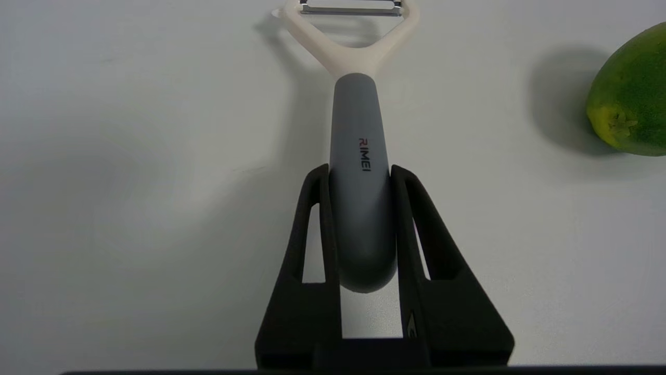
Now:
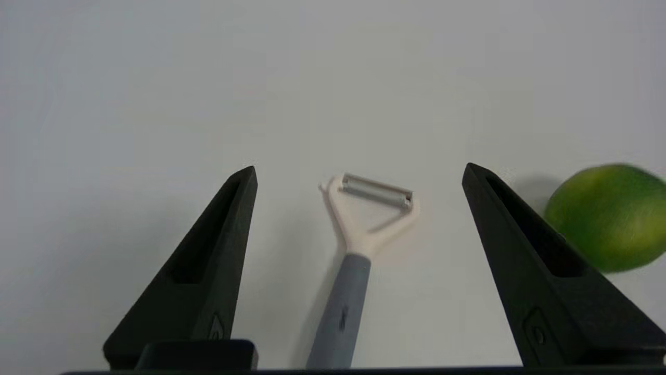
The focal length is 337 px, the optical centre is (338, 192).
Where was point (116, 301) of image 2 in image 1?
[22, 149]
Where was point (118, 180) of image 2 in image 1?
out of view
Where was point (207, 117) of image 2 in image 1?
out of view
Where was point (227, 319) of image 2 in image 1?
on the gripper
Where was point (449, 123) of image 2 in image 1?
out of view
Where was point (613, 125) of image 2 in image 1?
out of view
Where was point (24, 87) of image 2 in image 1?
out of view
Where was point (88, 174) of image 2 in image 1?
out of view
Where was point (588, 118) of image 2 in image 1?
out of view
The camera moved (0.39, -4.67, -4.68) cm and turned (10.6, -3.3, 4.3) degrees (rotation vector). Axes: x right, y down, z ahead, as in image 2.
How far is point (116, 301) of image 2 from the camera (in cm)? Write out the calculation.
Same point in image 1: (22, 149)
Lens distortion: small
Without the rotation = (22, 149) rotated by (-10.6, 3.3, -4.3) degrees = (57, 234)
Shift in y = 234 - 301 = -67 px
Pixels from centre = 234 - 192 = 42 px
Depth = (focal length × move down - pixels from centre × move ahead) / shift = (337 × (-4.67) - 42 × (-4.68)) / (-67) = (-1573.79 - (-196.56)) / (-67) = -1377.23 / (-67) = 20.6 cm
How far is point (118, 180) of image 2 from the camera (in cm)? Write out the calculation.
Same point in image 1: out of view, so can't triangulate
Estimated depth ≈ 23.6 cm
